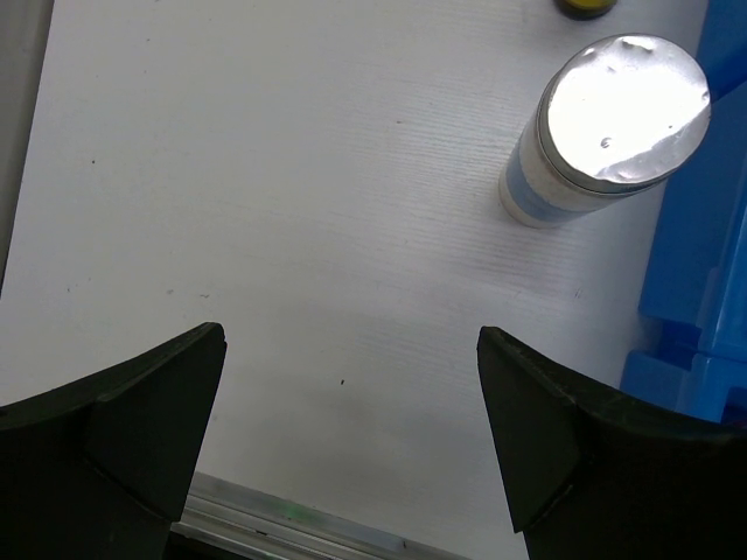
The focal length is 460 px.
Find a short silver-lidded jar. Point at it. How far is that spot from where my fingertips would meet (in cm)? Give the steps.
Where the fingertips would meet: at (348, 336), depth ≈ 14.9 cm
Short silver-lidded jar: at (621, 117), depth ≈ 16.6 cm
Ahead = object depth - fingertip depth = 16.6 - 14.9 = 1.7 cm
Right of the fingertips ≈ 9.9 cm
Down from the fingertips ≈ -7.8 cm
Distance = √(ahead² + right² + down²) = √(1.7² + 9.9² + (-7.8)²) = 12.7 cm
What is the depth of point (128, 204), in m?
0.37
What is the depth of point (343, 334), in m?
0.34
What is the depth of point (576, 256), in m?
0.31
